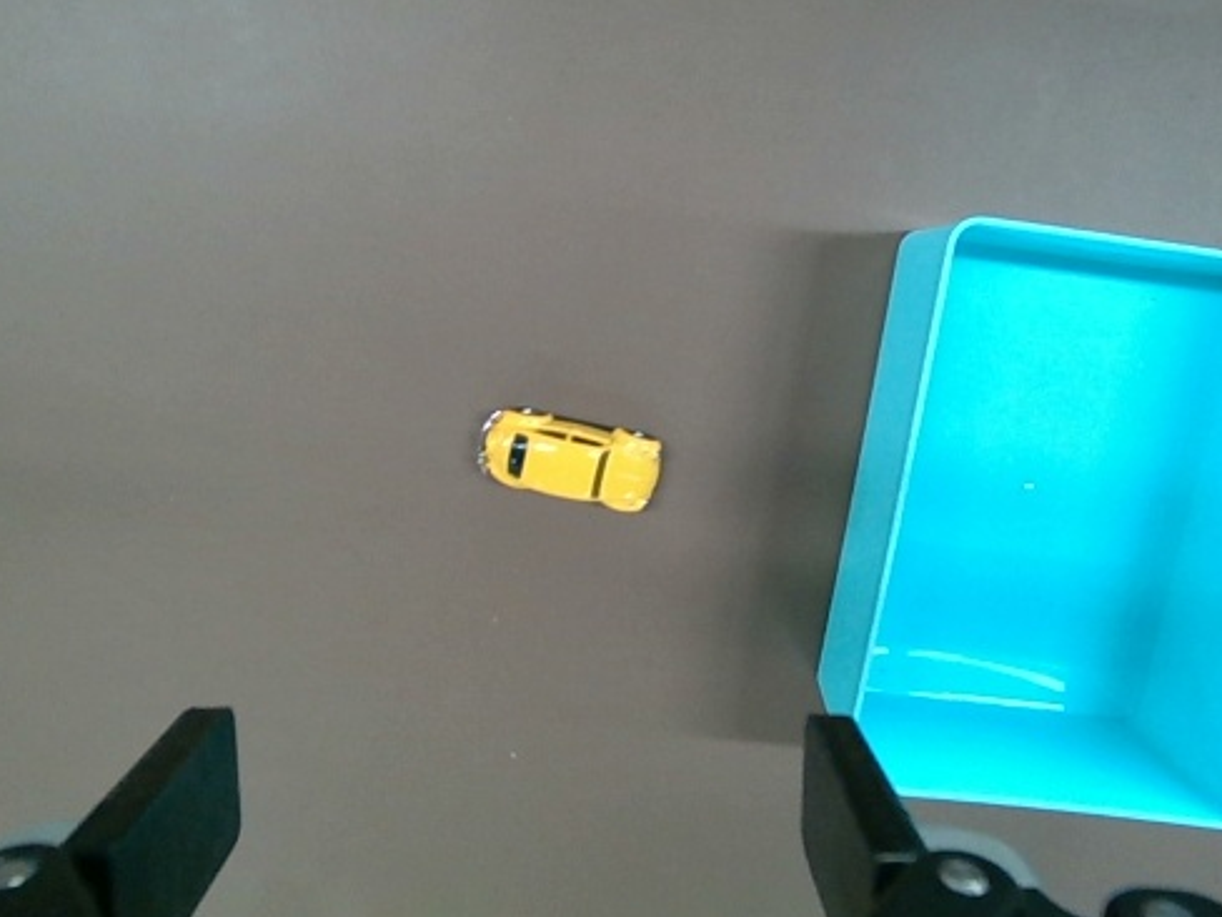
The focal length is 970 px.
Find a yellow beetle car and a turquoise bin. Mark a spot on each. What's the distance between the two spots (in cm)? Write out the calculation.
Yellow beetle car: at (564, 457), depth ≈ 55.5 cm
Turquoise bin: at (1108, 449), depth ≈ 60.8 cm
Gap across the image ≈ 34.1 cm
Depth gap = 60.8 − 55.5 = 5.3 cm
Total distance = √(gap across the image² + depth gap²) = √(34.1² + 5.3²) = 34.5 cm
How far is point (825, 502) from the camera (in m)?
0.612
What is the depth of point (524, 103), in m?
0.563
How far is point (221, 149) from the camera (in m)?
0.564
